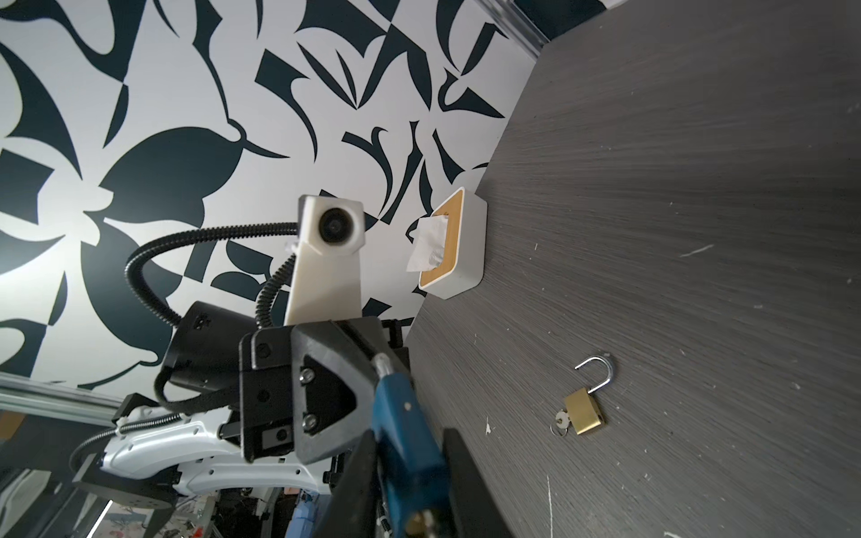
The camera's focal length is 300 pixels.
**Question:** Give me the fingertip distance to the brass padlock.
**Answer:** 0.272 meters

